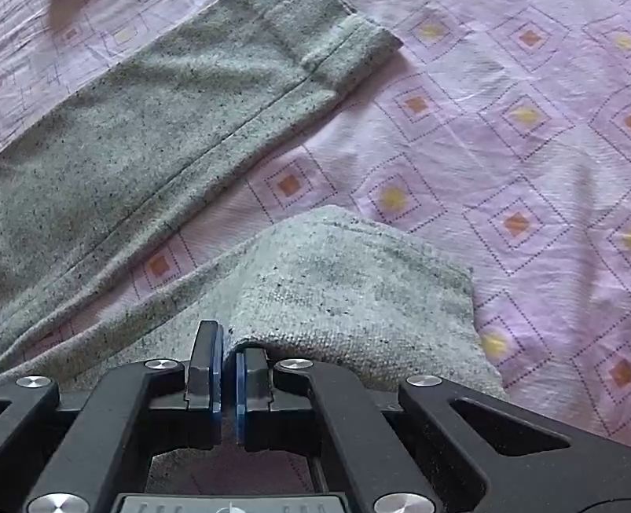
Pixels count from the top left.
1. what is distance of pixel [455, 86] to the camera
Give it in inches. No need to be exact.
About 12 inches from the camera.
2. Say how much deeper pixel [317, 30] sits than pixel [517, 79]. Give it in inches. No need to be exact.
By about 2 inches.
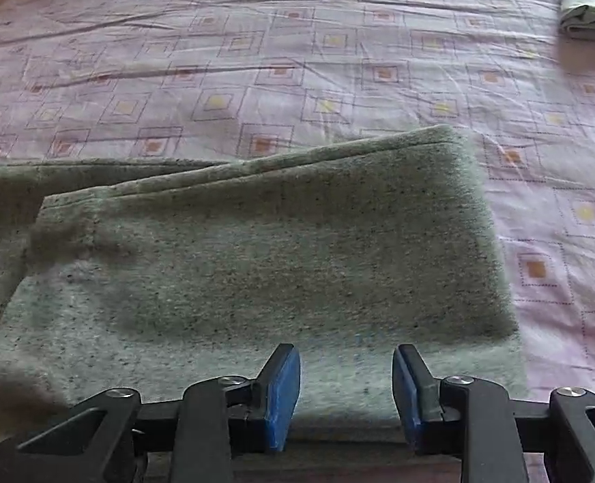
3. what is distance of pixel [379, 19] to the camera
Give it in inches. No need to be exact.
About 16 inches from the camera.
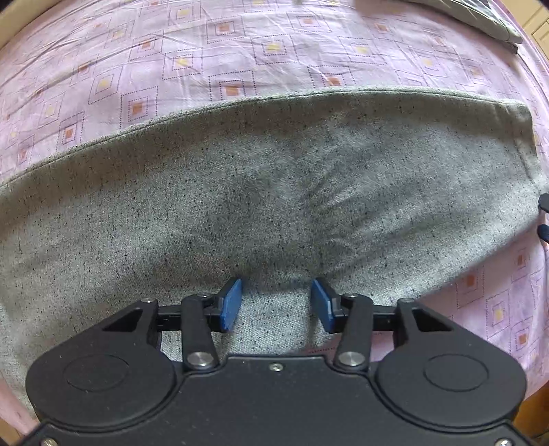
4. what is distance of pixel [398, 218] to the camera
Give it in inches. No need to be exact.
About 6 inches from the camera.
